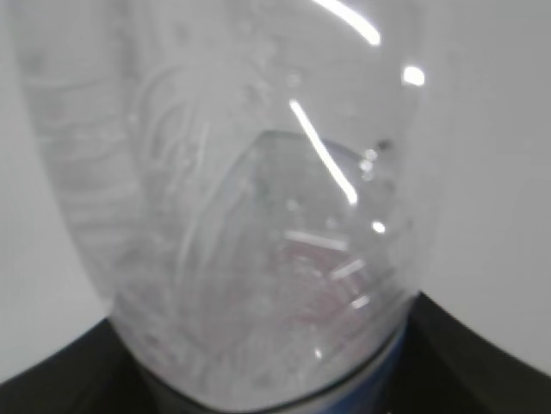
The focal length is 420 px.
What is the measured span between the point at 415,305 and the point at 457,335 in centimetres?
1.2

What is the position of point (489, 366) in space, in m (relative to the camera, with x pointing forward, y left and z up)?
(0.071, -0.035, -0.029)

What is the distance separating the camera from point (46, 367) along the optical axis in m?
0.072

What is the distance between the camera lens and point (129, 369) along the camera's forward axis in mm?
77

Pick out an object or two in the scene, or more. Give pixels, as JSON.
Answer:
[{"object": "bottle", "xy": [241, 198]}]

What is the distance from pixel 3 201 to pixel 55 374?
0.145 metres

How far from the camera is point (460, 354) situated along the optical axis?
0.246 ft

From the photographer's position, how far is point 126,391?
0.249 ft

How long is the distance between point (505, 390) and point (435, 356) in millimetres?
14

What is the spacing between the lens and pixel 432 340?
80 mm

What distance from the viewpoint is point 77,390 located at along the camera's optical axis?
0.210 ft

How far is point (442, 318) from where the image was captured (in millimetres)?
89

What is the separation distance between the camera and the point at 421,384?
0.082m

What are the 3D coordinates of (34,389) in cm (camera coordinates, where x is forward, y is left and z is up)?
(6.4, 3.7, -3.0)
